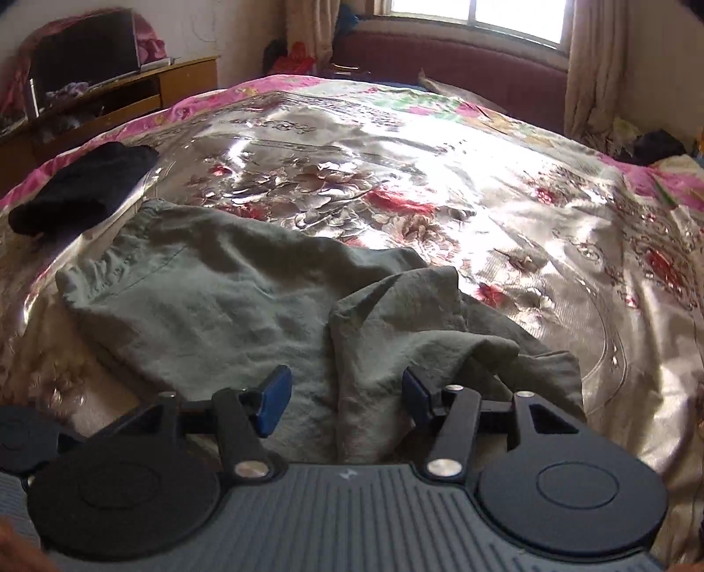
The depth of the spot at pixel (125, 310) is 20.6 cm.
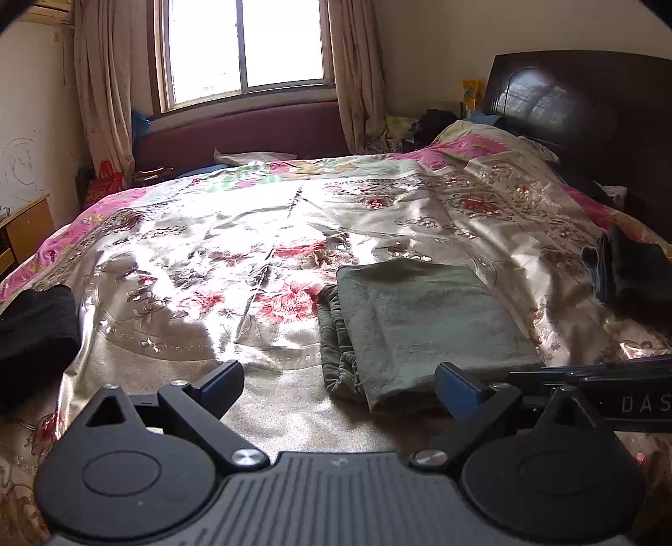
The depth of the spot at pixel (584, 334) is 31.0 cm.
